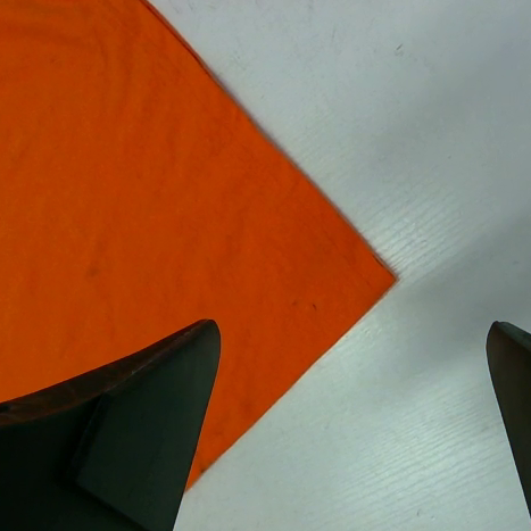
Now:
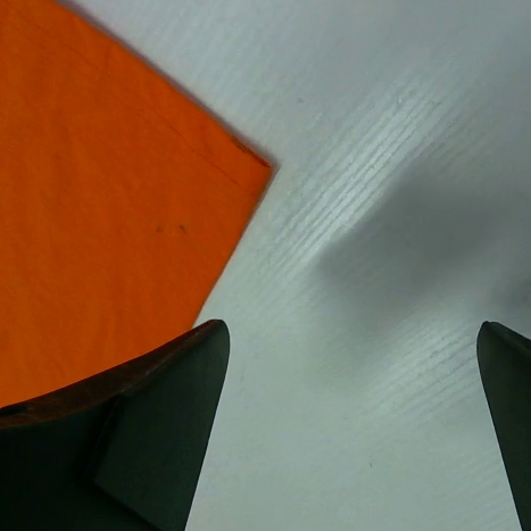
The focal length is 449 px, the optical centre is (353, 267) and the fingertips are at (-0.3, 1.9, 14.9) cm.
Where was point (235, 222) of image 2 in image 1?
[359, 310]
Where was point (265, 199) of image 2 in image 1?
[384, 298]
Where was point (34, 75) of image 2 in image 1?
[234, 182]
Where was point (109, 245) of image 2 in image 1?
[249, 307]
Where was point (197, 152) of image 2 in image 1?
[344, 258]
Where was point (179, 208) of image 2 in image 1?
[316, 292]
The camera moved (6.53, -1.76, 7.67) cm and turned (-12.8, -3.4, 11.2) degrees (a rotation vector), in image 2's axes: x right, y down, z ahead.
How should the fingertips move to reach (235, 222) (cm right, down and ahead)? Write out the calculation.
In image 1: (359, 310)
Lens distortion: small
With the camera's turn undone = (359, 310) rotated by (12.8, 3.4, -11.2) degrees = (384, 205)
Disparity in x = 384 - 235 = 149 px
Pixels from centre = 384 - 353 = 31 px
Depth = (focal length × move right - pixels from centre × move ahead) / disparity = (449 × 6.53 - 31 × 7.67) / 149 = (2931.97 - 237.77) / 149 = 2694.2 / 149 = 18.1 cm
Right of the camera = (x - centre x) × depth / focal length = (235 - 353) × 18.1 / 449 = -4.8 cm
Down from the camera = (y - centre y) × depth / focal length = (222 - 267) × 18.1 / 449 = -1.8 cm
Offset = (right, down, depth) - fingertips = (-4.8, -1.8, 18.1) - (-0.3, 1.9, 14.9) = (-4.5, -3.7, 3.2) cm
Is that point where the fingertips would close? no
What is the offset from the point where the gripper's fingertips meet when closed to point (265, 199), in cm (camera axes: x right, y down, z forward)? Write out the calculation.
In image 1: (384, 298)
Lens distortion: small
With the camera's turn undone = (384, 298) rotated by (12.8, 3.4, -11.2) degrees = (407, 188)
Disparity in x = 407 - 265 = 142 px
Pixels from centre = 407 - 353 = 54 px
Depth = (focal length × move right - pixels from centre × move ahead) / disparity = (449 × 6.53 - 54 × 7.67) / 142 = (2931.97 - 414.18) / 142 = 2517.79 / 142 = 17.7 cm
Right of the camera = (x - centre x) × depth / focal length = (265 - 353) × 17.7 / 449 = -3.5 cm
Down from the camera = (y - centre y) × depth / focal length = (199 - 267) × 17.7 / 449 = -2.7 cm
Offset = (right, down, depth) - fingertips = (-3.5, -2.7, 17.7) - (-0.3, 1.9, 14.9) = (-3.2, -4.6, 2.8) cm
Is that point where the fingertips would close? no
